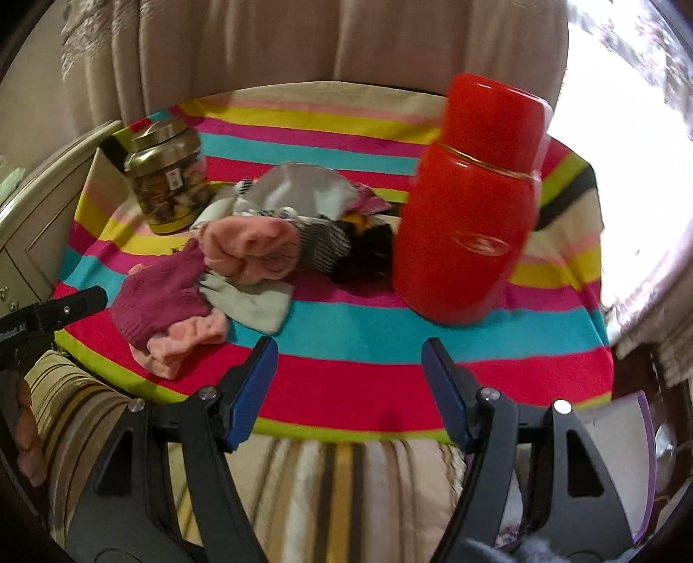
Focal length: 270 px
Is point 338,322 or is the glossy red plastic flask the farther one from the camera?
Point 338,322.
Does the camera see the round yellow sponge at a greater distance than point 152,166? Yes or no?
I can't tell, because I don't see any round yellow sponge.
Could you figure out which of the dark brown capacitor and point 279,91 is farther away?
I can't tell, because I don't see any dark brown capacitor.
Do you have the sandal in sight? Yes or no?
No.
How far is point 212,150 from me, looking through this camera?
0.503 m.
